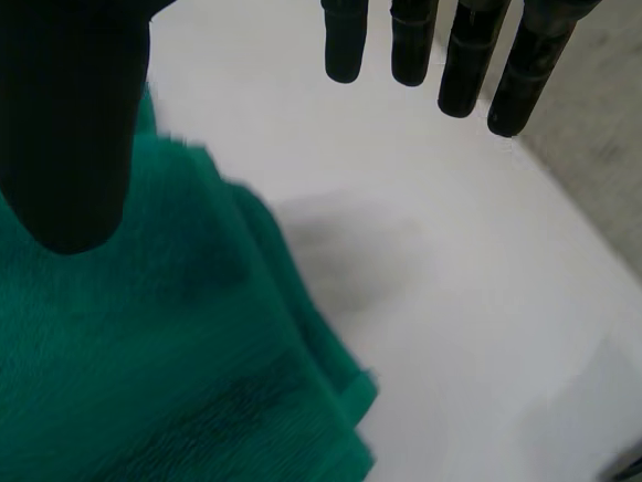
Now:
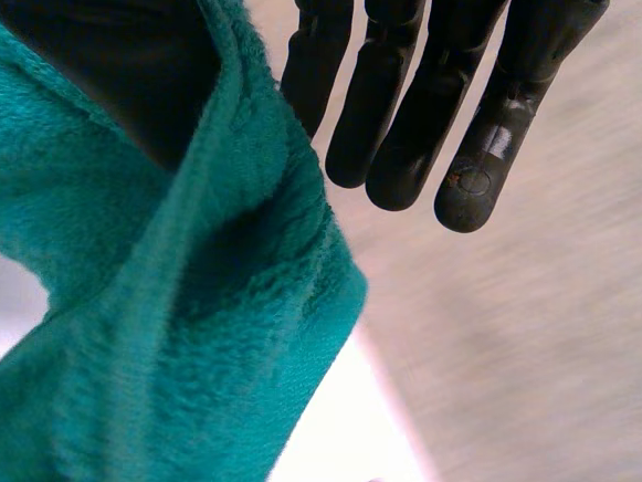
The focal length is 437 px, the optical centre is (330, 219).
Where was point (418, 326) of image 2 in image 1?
out of view
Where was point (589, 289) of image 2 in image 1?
out of view
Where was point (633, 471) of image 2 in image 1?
out of view
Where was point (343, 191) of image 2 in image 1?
[608, 75]
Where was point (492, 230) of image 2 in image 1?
out of view
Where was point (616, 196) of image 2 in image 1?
out of view
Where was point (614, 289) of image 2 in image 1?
out of view
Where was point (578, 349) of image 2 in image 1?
out of view
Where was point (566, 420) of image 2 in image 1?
out of view
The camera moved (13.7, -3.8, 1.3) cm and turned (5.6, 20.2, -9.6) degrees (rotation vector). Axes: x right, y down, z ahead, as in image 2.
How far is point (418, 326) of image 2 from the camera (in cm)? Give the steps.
Match in image 1: out of view, so can't triangulate
Depth ≈ 56.9 cm
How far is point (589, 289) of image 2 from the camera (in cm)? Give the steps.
Match in image 1: out of view, so can't triangulate
Depth ≈ 48.6 cm
